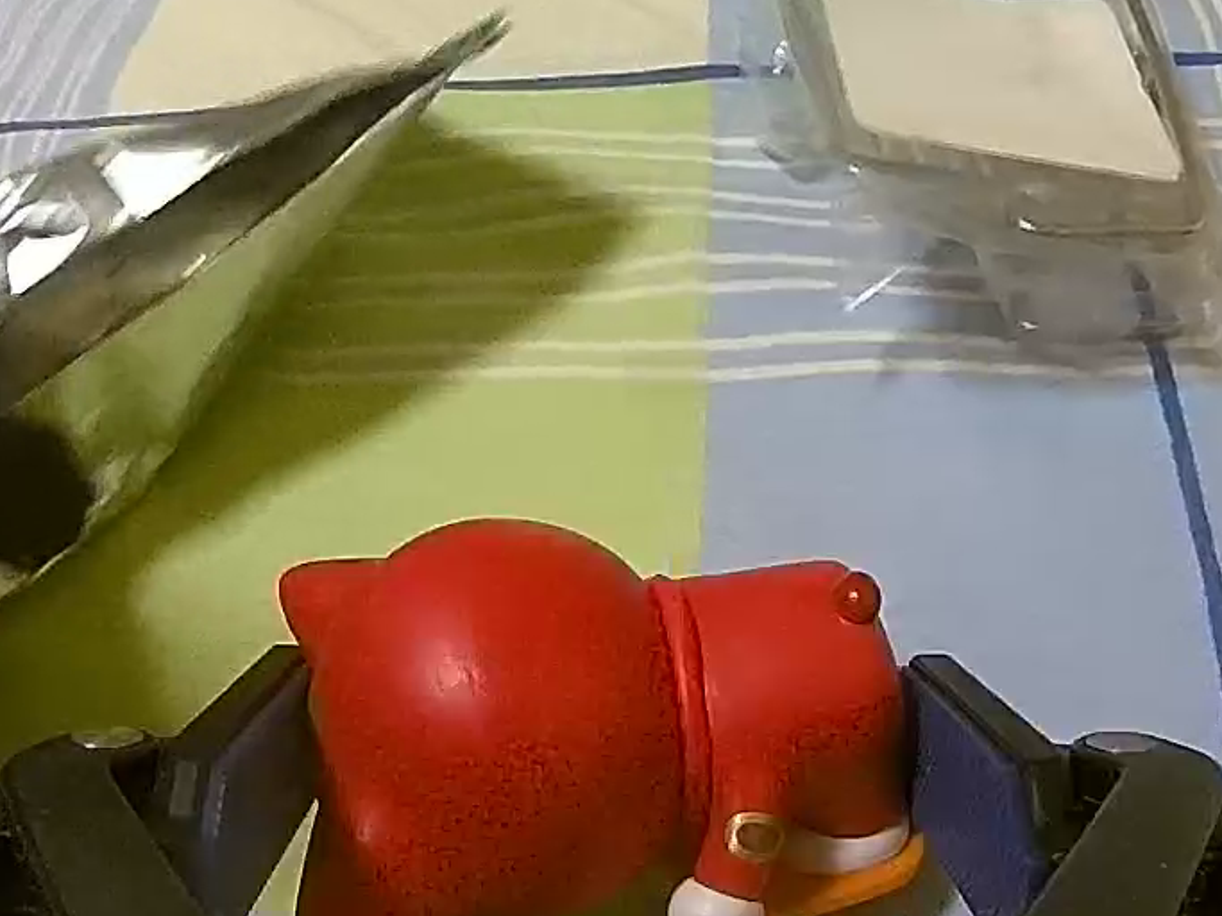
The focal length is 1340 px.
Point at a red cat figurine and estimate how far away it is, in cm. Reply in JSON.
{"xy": [541, 725], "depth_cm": 11.3}
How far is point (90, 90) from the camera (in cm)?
30.9
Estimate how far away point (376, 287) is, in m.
0.246
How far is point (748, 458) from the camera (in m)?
0.207
